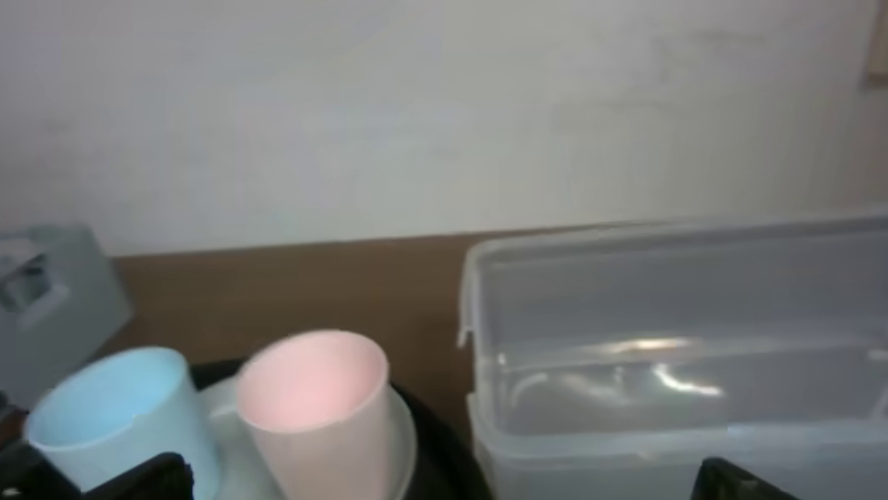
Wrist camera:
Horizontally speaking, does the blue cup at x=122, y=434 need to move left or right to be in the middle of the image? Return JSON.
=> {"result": "right"}
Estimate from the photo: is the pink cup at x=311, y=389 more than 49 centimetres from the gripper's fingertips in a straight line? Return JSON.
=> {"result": false}
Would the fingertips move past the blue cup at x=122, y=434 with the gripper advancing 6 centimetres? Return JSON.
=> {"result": false}
